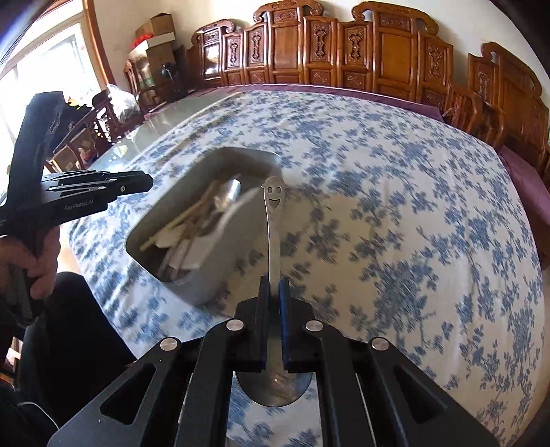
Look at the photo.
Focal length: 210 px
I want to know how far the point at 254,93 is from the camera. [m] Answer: 0.677 m.
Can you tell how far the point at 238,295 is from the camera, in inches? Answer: 8.2 in.
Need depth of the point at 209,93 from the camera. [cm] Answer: 130.3 cm.
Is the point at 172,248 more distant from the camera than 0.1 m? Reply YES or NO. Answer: YES.
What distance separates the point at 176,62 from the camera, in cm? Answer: 142.6 cm.
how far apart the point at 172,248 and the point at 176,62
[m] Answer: 2.247 m.
